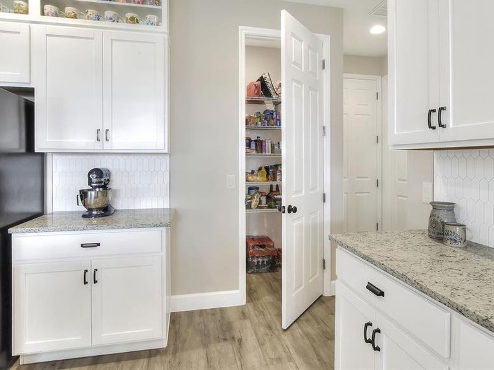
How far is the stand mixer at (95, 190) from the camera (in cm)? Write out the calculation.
Endpoints: (95, 167), (95, 217)
True size ≈ 35.3 cm
Size in pixels = 217 - 167 = 50 px
Focal length ≈ 280 px
Distance = focal length · true size / size in pixels = 280 · 35.3 / 50 = 197.7 cm
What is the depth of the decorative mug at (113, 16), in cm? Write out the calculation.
Endpoints: (103, 15), (120, 17)
True size ≈ 12.7 cm
Size in pixels = √((120 - 103)² + (17 - 15)²) = 17 px
Distance = focal length · true size / size in pixels = 280 · 12.7 / 17 = 209.2 cm
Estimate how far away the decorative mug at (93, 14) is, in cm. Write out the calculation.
Endpoints: (84, 14), (101, 16)
True size ≈ 12.0 cm
Size in pixels = √((101 - 84)² + (16 - 14)²) = 17 px
Distance = focal length · true size / size in pixels = 280 · 12.0 / 17 = 197.6 cm
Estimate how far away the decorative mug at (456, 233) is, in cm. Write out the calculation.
Endpoints: (454, 222), (454, 247)
True size ≈ 11.5 cm
Size in pixels = 247 - 222 = 25 px
Distance = focal length · true size / size in pixels = 280 · 11.5 / 25 = 128.8 cm
